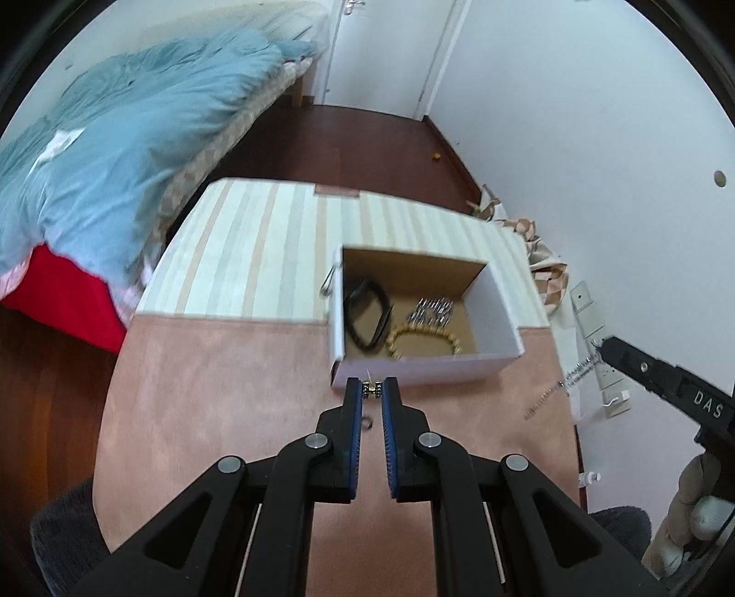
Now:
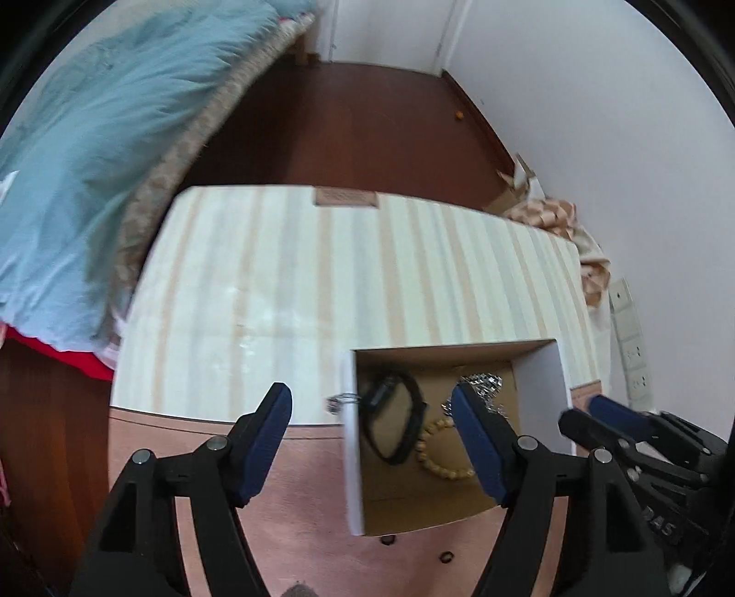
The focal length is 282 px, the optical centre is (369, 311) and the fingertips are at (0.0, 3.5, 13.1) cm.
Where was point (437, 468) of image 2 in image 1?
[404, 358]
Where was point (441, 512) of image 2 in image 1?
[407, 367]
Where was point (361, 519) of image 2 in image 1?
[343, 346]
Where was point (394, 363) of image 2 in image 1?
[370, 275]
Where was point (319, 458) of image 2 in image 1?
[309, 346]
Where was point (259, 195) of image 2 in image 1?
[275, 186]
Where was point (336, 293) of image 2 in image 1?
[328, 243]
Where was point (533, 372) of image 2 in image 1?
[476, 296]
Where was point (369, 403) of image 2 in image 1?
[350, 294]
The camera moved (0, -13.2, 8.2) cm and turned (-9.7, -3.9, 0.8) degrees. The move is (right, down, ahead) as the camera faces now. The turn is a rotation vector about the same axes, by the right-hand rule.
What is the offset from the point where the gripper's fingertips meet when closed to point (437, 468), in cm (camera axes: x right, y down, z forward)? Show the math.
Same point in image 1: (404, 358)
Lens distortion: too large to triangulate
Depth by eye ≈ 20.7 cm
Right of the camera ≈ 5.8 cm
Down from the camera ≈ 13.3 cm
Offset = (right, down, depth) - fingertips = (5.8, 13.3, 20.7) - (0.0, 3.5, 13.1) = (5.8, 9.8, 7.6) cm
Would the fingertips close on that exact spot? no
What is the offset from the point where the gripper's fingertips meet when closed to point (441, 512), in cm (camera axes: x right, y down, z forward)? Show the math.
Same point in image 1: (407, 367)
Lens distortion: too large to triangulate
Depth by eye ≈ 15.6 cm
Right of the camera ≈ 5.0 cm
Down from the camera ≈ 14.1 cm
Offset = (right, down, depth) - fingertips = (5.0, 14.1, 15.6) - (0.0, 3.5, 13.1) = (5.0, 10.6, 2.5) cm
Would the fingertips close on that exact spot? no
